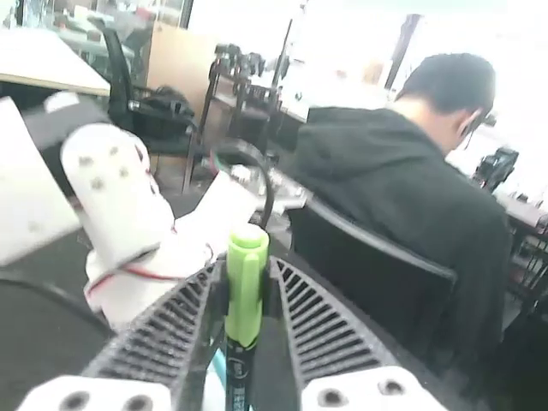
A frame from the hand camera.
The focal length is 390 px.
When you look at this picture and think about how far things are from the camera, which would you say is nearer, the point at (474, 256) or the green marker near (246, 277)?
green marker near (246, 277)

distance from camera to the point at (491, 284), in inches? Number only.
25.6

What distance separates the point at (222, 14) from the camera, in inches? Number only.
100.9

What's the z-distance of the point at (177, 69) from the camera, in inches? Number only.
80.6

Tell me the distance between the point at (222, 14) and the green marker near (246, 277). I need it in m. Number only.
2.784

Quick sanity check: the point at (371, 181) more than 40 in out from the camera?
No

